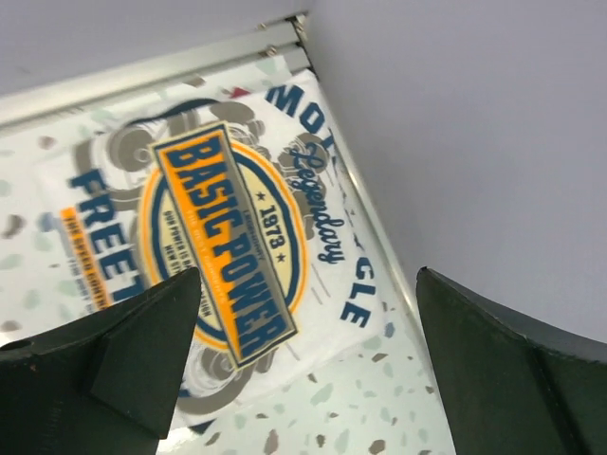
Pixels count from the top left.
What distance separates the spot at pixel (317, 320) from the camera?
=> The spot at pixel (317, 320) sits about 32.1 centimeters away.
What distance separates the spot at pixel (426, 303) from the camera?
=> The spot at pixel (426, 303) sits about 13.8 centimeters away.
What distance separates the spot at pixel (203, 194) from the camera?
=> The spot at pixel (203, 194) sits about 28.7 centimeters away.
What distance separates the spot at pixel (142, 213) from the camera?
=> The spot at pixel (142, 213) sits about 28.0 centimeters away.
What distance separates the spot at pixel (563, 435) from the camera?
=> The spot at pixel (563, 435) sits about 6.6 centimeters away.
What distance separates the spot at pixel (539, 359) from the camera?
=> The spot at pixel (539, 359) sits about 7.0 centimeters away.
